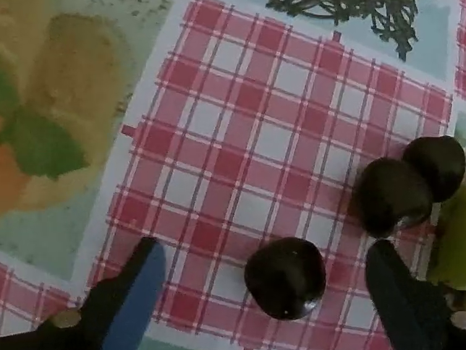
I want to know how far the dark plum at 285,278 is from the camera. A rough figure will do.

0.11 m

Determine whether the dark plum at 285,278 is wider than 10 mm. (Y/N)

Y

